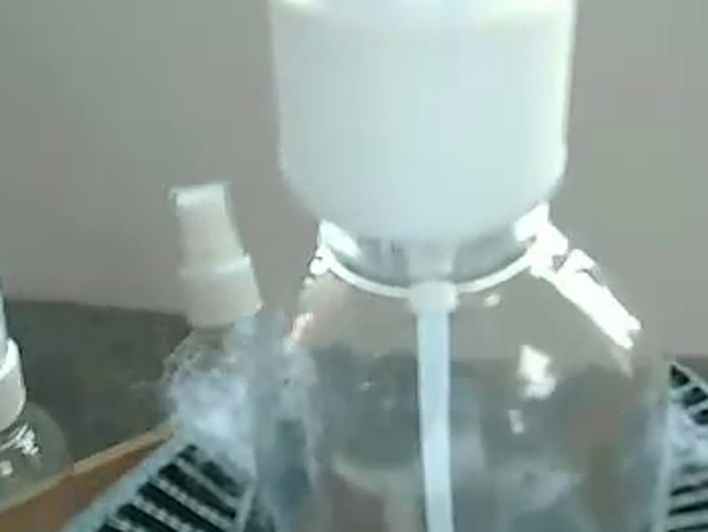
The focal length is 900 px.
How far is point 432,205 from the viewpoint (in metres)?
0.087

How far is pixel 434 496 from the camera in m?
0.100

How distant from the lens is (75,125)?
41.9cm

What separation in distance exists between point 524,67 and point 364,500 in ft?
0.171

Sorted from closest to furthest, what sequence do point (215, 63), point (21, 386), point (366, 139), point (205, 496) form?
point (366, 139), point (205, 496), point (21, 386), point (215, 63)

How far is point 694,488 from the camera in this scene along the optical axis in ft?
0.320

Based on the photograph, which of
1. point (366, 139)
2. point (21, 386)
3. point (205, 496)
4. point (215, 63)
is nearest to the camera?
point (366, 139)

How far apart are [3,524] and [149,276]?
22.0 centimetres

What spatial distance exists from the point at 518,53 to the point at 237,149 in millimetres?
346

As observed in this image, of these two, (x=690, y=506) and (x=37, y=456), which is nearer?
(x=690, y=506)

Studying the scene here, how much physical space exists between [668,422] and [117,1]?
0.342 meters

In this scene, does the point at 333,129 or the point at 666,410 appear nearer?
the point at 333,129

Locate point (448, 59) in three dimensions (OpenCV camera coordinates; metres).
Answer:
(0.008, -0.018, 0.078)

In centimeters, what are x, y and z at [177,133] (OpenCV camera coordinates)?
(-8.1, -6.1, 41.6)

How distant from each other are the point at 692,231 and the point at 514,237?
1.141 ft

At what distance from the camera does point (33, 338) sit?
44.0 cm

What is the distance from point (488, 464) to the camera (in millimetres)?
98

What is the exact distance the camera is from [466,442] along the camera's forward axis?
3.85 inches

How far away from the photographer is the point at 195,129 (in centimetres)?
41.4

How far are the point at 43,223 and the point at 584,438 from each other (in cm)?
39.2

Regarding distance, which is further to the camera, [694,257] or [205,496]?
[694,257]

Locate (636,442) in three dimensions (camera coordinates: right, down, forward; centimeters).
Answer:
(3.1, 2.0, 10.1)

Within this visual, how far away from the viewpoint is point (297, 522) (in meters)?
0.110
